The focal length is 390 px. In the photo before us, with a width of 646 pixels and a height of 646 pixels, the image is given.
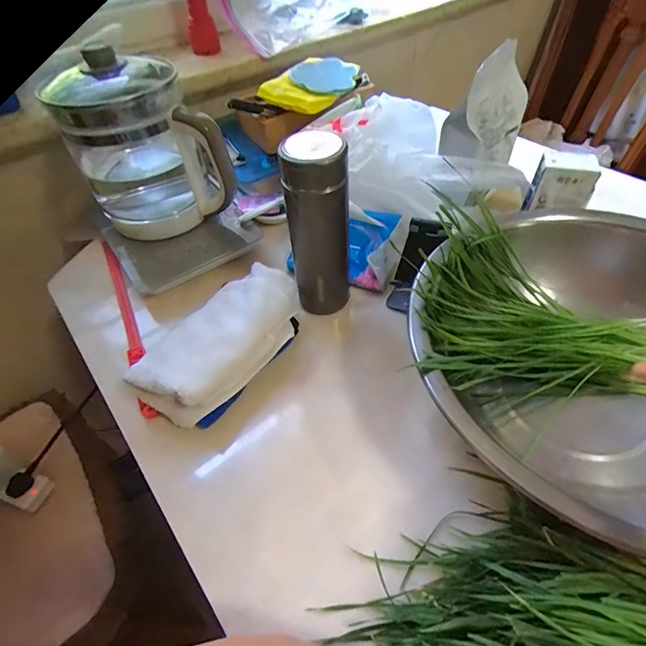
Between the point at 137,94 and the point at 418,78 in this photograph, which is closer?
the point at 137,94

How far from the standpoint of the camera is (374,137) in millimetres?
502

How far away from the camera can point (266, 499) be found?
356 millimetres

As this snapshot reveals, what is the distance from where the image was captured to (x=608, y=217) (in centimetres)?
42.3

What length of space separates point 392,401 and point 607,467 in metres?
0.196

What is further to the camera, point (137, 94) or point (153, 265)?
point (153, 265)

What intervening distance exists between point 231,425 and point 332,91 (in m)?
0.507

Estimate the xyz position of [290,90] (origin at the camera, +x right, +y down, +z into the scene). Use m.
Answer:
(-0.048, -0.346, 0.585)

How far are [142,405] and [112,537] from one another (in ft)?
1.148

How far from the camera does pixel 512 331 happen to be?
1.246ft

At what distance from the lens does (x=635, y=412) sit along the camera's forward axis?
0.375m

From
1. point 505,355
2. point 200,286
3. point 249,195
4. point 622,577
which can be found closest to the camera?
point 622,577

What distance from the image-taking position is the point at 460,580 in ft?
0.941

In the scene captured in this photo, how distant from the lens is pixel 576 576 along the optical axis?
261 millimetres

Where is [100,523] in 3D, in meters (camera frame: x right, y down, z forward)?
(-0.352, 0.317, 0.622)

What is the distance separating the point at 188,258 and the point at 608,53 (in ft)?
4.036

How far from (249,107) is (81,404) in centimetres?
62.1

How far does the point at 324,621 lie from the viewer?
28.8cm

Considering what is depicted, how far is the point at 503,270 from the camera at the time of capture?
1.428 ft

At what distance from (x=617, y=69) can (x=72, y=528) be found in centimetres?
159.8

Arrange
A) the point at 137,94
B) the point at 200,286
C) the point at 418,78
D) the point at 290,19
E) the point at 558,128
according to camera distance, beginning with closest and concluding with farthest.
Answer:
the point at 137,94
the point at 200,286
the point at 290,19
the point at 418,78
the point at 558,128

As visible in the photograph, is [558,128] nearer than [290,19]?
No

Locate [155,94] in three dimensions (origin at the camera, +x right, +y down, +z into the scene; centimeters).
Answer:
(-18.5, -25.3, 43.4)
